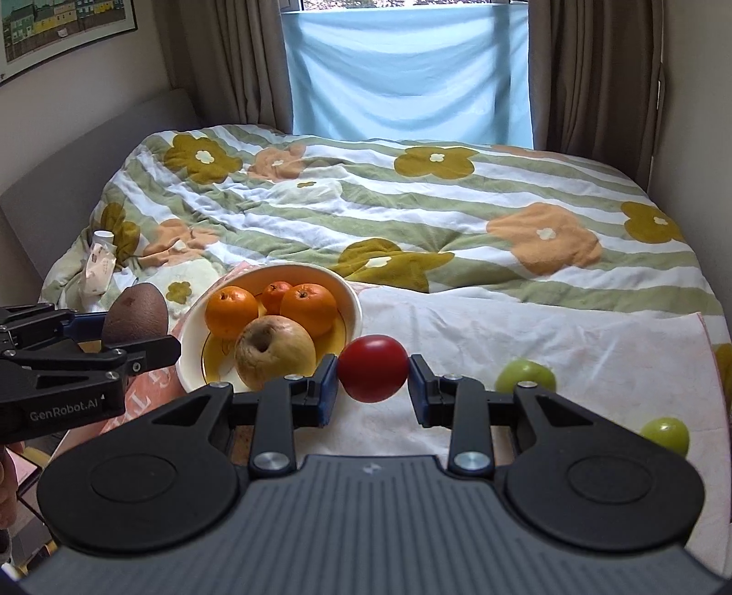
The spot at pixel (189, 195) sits 102 centimeters from the camera.
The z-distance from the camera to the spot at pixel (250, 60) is 123 centimeters.
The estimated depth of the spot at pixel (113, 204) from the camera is 88 centimeters.
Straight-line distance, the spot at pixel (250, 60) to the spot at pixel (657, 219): 168 centimeters.
